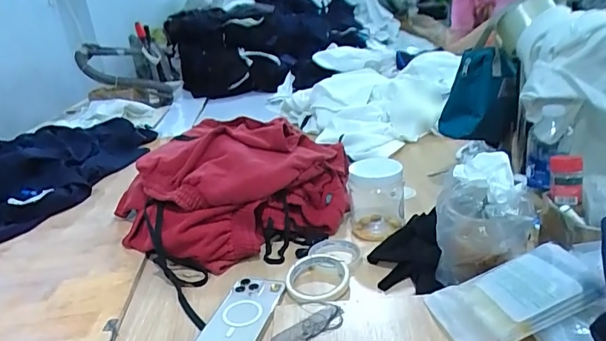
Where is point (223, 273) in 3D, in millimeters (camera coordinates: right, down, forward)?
(-130, 168, 725)

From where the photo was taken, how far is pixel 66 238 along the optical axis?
869 mm

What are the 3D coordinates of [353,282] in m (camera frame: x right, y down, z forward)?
(0.076, 0.169, 0.673)

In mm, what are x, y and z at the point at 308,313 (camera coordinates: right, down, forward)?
(7, 178, 555)

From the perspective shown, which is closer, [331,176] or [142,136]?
[331,176]

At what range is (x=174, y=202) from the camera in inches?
29.71

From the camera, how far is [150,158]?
83.5 centimetres

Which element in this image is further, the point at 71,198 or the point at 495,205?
the point at 71,198

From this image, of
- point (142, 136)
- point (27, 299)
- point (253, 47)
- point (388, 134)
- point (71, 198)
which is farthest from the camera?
point (253, 47)

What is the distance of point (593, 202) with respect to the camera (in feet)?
1.930

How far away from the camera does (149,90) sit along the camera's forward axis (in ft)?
5.904

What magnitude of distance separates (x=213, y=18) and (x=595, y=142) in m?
1.631

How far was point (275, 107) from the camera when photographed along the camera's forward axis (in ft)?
5.414

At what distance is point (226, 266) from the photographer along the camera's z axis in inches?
28.75

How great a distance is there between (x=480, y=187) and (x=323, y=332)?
10.00 inches

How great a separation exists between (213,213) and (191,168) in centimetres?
11.8

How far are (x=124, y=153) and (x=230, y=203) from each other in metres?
0.623

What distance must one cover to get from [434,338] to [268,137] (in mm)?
491

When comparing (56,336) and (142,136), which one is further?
(142,136)

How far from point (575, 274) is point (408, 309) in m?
0.185

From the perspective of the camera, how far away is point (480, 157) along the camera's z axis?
54.0 centimetres

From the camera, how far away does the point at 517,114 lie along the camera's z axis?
854mm

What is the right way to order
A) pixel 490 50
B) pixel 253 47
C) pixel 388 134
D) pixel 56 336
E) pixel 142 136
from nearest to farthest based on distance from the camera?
pixel 56 336 → pixel 490 50 → pixel 388 134 → pixel 142 136 → pixel 253 47
